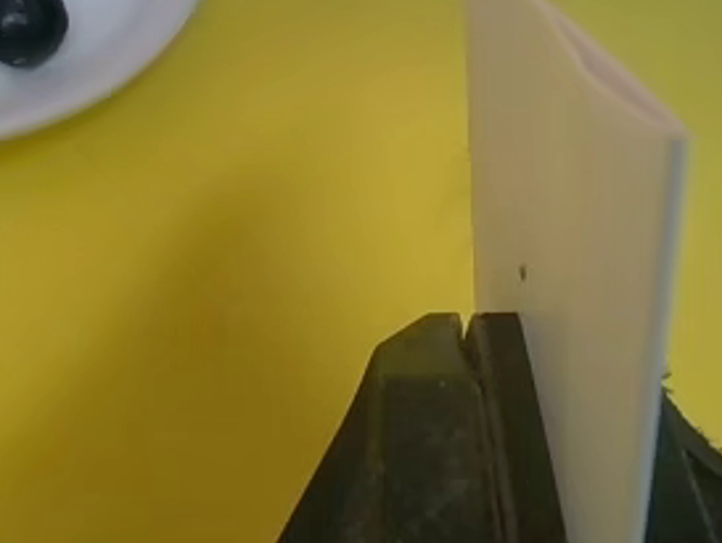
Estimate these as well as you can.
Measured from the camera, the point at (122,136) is 15.3 cm away.
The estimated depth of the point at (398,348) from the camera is 8.5 cm.
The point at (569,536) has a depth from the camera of 6.5 cm.
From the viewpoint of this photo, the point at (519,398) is 7.5 cm away.
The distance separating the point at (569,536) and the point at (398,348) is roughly 2.5 cm.
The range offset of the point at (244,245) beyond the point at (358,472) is 8.1 cm.
